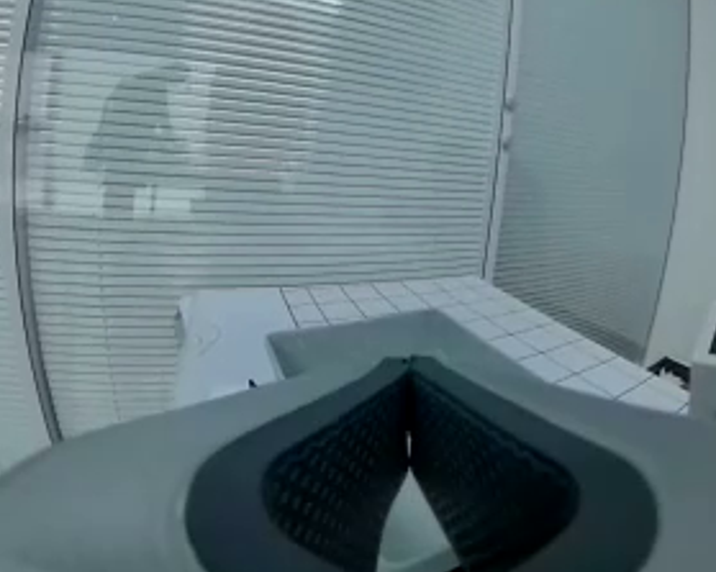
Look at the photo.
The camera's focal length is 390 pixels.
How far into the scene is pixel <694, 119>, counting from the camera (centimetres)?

116.9 centimetres

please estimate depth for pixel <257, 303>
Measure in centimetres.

71.9 centimetres

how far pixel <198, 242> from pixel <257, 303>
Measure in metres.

0.181 metres

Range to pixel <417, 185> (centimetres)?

86.6 centimetres

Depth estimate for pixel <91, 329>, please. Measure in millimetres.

759 millimetres

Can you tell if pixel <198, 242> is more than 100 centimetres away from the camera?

No

